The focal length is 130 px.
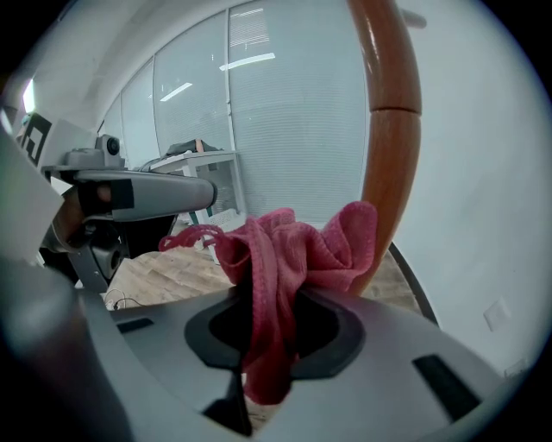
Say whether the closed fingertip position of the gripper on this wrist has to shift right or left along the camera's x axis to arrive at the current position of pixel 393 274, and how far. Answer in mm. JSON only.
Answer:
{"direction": "right", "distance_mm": 754}

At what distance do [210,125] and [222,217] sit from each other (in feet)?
2.63

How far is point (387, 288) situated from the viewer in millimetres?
571

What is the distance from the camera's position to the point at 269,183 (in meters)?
1.03

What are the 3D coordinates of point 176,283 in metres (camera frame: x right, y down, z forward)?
(-0.644, 0.406, 0.654)

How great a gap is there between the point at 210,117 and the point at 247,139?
40.3 cm

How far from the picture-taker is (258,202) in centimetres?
112.4

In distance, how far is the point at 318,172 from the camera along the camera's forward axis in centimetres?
91.6

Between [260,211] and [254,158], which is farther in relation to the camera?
[260,211]

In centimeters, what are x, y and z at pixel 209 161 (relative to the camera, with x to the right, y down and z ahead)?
(-38.3, -32.2, 64.3)

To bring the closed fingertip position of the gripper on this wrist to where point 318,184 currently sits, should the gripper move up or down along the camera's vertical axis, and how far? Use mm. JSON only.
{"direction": "up", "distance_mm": 324}

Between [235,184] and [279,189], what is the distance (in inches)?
14.39

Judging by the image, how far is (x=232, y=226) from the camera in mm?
920

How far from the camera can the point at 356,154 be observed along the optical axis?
0.81 meters

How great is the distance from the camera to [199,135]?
0.94 metres

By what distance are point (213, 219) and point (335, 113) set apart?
47.73 inches

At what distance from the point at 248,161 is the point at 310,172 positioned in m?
0.49

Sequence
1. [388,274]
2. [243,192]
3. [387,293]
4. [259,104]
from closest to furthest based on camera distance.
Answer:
[387,293] → [388,274] → [259,104] → [243,192]

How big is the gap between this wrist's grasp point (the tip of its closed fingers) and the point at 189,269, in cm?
92.8

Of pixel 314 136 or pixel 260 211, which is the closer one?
pixel 314 136

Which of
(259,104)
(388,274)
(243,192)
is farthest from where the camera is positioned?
(243,192)

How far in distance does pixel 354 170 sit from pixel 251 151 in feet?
2.63

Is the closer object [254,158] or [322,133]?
[322,133]

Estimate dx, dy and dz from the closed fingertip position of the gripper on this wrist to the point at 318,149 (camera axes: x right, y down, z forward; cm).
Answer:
(29.8, -55.2, 73.8)

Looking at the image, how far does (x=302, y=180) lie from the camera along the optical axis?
3.169 feet

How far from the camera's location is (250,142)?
907mm

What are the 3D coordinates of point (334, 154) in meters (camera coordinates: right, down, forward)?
(0.404, -0.464, 0.839)
